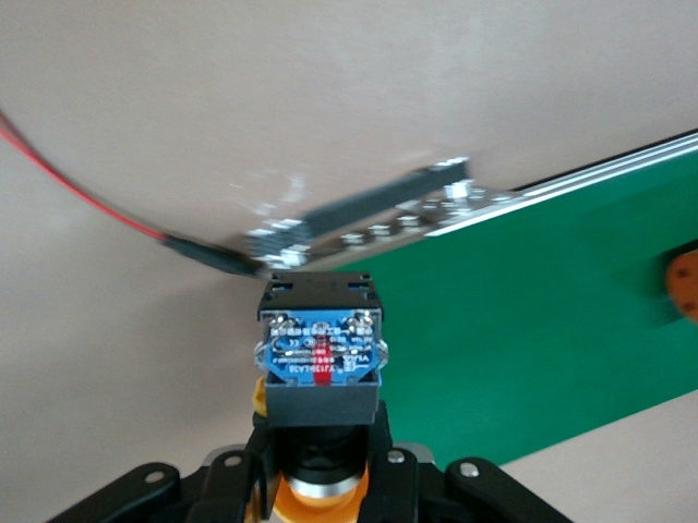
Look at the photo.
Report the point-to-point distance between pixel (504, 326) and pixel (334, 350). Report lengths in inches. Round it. ~6 inches.
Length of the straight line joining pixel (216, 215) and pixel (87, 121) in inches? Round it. ~3 inches.
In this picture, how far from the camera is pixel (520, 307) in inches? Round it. ~9 inches.
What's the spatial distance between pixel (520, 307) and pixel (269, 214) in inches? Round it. ~6 inches.
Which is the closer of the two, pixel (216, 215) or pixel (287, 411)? Pixel (287, 411).
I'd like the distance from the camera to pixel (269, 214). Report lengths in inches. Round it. ~10 inches.
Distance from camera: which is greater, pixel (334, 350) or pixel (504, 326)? Pixel (504, 326).
